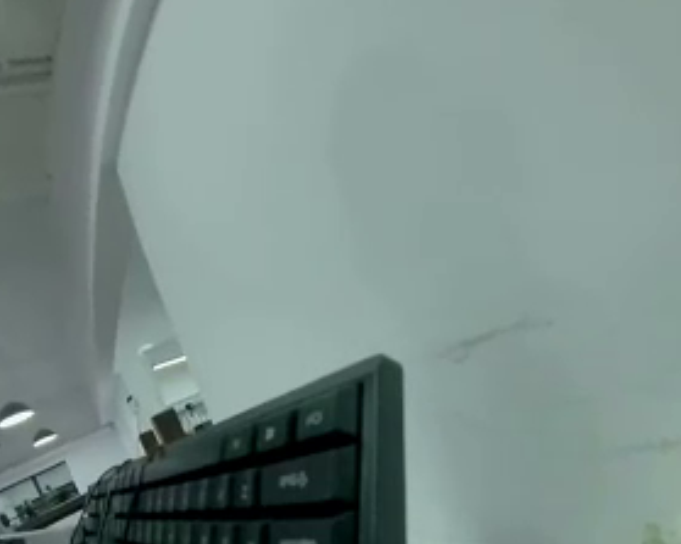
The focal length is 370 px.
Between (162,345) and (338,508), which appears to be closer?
(338,508)

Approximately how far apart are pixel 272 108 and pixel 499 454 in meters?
0.640

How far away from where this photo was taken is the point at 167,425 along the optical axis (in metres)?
2.096

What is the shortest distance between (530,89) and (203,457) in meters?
0.417

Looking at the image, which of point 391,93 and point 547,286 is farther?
point 391,93

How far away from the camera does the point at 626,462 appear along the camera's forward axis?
283mm

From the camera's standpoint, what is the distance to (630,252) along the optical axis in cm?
29.4

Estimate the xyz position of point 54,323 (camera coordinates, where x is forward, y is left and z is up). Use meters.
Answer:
(4.569, 4.087, -0.465)

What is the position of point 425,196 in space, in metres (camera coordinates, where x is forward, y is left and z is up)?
(0.453, -0.101, 0.093)

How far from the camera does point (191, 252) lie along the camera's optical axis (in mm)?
977

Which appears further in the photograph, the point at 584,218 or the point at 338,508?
the point at 584,218

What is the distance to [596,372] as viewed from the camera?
315 millimetres

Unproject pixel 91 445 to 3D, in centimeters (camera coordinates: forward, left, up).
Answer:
(537.5, 457.6, -280.0)

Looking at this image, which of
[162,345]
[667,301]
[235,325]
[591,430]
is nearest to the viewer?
[667,301]

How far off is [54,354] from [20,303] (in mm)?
1291

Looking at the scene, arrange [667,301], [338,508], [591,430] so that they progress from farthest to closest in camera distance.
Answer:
[591,430], [667,301], [338,508]

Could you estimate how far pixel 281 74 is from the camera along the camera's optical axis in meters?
0.611

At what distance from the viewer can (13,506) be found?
4.280m

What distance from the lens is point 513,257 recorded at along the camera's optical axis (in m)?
0.379

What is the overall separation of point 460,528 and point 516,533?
9.8cm

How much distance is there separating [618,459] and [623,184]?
0.892 ft

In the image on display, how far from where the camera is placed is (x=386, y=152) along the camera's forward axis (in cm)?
48.6

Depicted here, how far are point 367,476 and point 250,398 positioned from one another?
867 millimetres
